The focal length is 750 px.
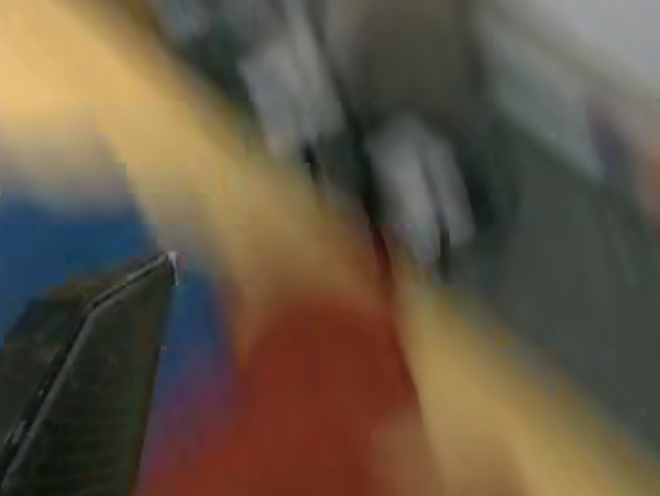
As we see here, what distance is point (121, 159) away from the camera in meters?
0.337

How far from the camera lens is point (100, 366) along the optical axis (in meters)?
0.081

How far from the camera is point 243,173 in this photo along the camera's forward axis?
0.326 m

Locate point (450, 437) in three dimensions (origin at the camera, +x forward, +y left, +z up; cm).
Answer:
(25.9, -4.2, -6.5)

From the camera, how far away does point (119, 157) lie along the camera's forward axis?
1.104ft

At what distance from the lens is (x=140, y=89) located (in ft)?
1.208

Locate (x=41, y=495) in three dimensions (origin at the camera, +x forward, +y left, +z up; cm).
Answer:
(6.8, 2.5, -2.1)

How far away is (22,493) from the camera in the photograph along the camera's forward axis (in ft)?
0.212

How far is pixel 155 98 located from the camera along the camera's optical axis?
0.362 metres

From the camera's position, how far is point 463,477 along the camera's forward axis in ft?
0.821

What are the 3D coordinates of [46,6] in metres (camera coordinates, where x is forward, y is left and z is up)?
(0.421, 0.161, 0.137)

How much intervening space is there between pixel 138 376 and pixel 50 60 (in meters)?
0.341

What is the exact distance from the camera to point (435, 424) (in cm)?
26.2
